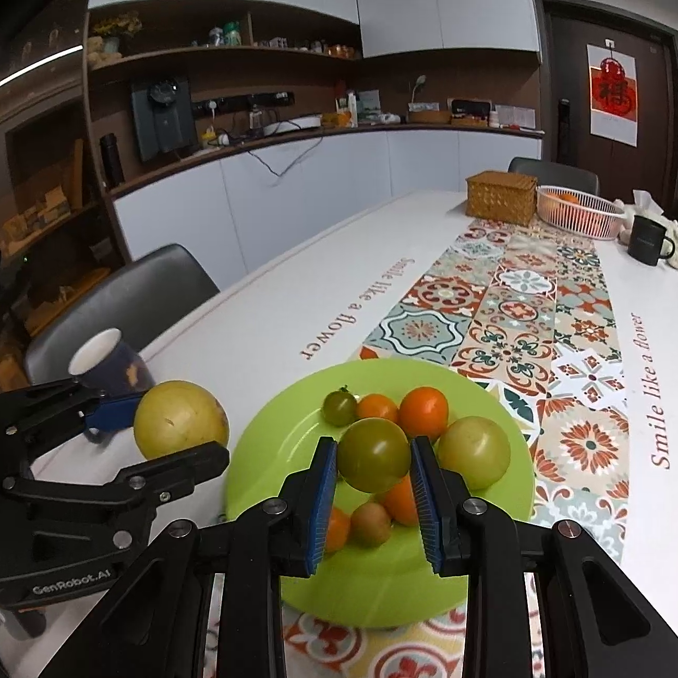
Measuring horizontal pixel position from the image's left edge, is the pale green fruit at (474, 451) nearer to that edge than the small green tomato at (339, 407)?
No.
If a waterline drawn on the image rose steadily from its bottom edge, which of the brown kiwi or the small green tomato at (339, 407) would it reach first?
The brown kiwi.
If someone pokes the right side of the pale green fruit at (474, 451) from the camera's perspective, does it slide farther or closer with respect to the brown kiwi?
Closer.
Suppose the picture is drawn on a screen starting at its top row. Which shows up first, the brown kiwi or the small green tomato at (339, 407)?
The small green tomato.
